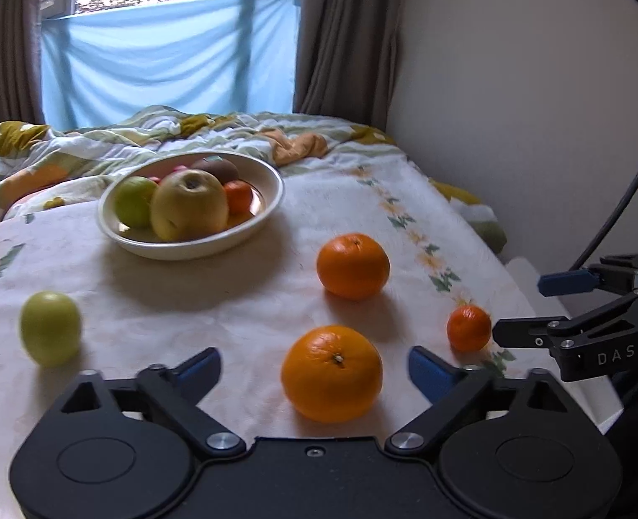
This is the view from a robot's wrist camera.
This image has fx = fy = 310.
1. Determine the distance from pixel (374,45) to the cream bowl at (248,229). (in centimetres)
132.9
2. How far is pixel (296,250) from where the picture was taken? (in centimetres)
28.3
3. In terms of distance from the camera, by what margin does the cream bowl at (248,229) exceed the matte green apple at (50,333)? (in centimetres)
10.8
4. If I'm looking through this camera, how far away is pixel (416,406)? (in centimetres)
18.0
